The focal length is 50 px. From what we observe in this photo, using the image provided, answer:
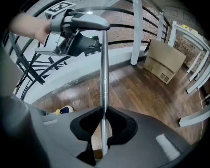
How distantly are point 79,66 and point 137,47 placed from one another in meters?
0.542

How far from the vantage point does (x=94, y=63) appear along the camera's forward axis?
0.455 metres

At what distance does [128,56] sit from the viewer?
20.51 inches

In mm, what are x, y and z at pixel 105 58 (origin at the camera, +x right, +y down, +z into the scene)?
(0, -60, 109)

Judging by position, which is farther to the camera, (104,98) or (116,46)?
(116,46)

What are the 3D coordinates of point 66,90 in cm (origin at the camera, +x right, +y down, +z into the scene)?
(-36.9, 6.5, 39.1)

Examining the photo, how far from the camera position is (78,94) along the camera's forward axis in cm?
35.2

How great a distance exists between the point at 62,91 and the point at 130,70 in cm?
68.2

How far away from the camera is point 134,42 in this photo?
0.313 m

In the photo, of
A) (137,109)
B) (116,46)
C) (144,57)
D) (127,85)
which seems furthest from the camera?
(144,57)

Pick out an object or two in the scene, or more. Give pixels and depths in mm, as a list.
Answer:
- metal broom handle (104, 75): 106 mm

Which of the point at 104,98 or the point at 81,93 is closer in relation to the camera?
the point at 104,98

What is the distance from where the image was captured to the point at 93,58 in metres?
0.430

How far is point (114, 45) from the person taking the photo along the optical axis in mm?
442

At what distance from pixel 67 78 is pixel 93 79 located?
275 millimetres

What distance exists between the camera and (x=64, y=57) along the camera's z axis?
332 mm

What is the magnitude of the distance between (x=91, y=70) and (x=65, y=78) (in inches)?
10.85

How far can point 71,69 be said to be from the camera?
0.401 m
